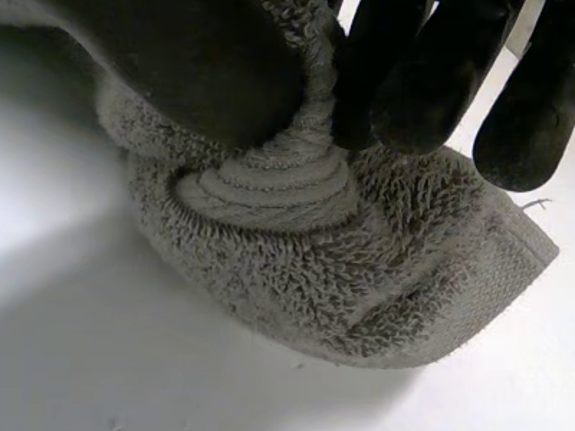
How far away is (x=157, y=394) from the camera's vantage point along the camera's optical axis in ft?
0.52

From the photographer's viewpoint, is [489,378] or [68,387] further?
[489,378]

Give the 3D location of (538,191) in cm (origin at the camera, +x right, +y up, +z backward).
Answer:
(17.8, 1.7, -38.8)

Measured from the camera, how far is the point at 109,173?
199 mm

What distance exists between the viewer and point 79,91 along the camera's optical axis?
216 millimetres

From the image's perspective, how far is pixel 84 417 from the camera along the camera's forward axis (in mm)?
145

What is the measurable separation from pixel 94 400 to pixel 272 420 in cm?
5.1

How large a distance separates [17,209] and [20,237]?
0.033 feet

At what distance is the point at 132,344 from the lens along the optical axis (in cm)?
16.4

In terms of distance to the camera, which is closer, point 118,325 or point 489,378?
point 118,325

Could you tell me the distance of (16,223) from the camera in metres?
0.17

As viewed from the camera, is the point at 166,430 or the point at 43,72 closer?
the point at 166,430

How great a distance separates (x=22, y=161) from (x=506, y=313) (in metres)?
0.22

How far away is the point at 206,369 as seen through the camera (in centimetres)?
17.0

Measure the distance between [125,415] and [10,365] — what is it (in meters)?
0.03

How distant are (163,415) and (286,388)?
0.04 metres

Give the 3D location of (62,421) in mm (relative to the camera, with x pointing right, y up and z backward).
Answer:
(-53, -49, -142)

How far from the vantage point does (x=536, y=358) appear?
0.848 ft

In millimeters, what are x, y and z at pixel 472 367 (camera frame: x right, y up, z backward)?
(77, -63, -232)

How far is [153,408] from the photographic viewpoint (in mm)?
155
